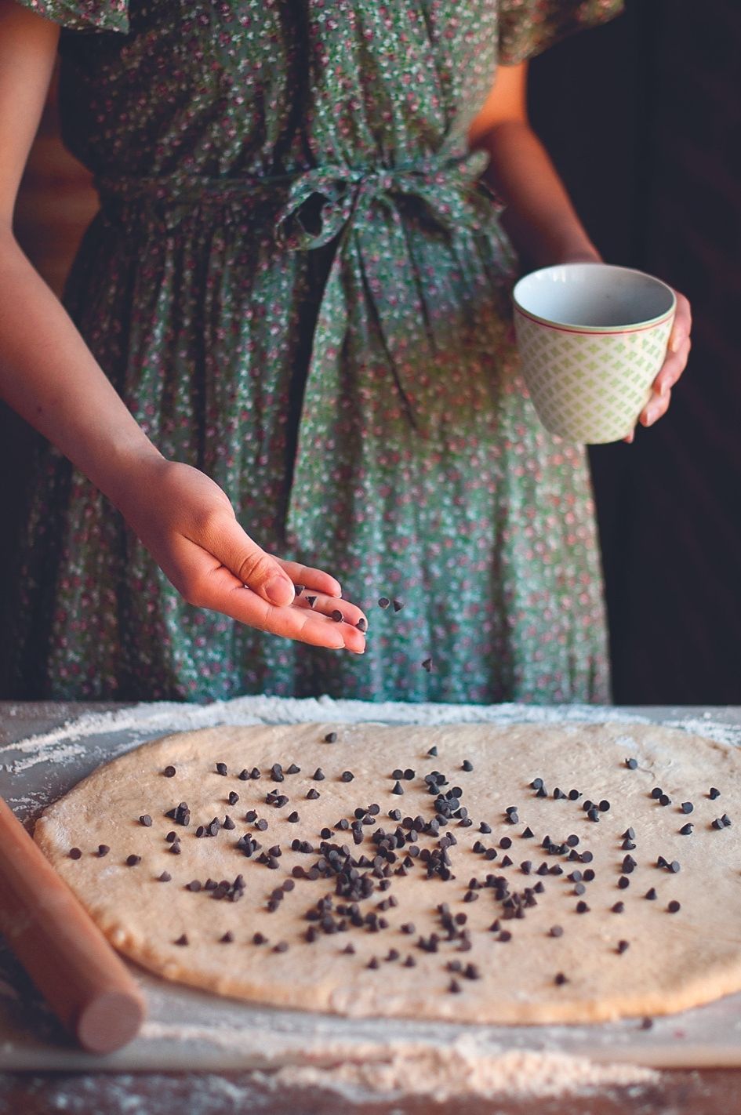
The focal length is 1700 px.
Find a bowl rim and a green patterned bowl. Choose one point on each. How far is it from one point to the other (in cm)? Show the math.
Bowl rim: pixel (595, 328), depth ≈ 99.4 cm
Green patterned bowl: pixel (590, 346), depth ≈ 100.6 cm
Difference across the image ≈ 0.9 cm
Depth difference = 100.6 - 99.4 = 1.2 cm
Total distance = √(difference across the image² + depth difference²) = √(0.9² + 1.2²) = 1.5 cm
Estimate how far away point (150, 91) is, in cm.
106.0
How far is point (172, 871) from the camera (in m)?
0.920
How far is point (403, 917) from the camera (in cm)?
89.0
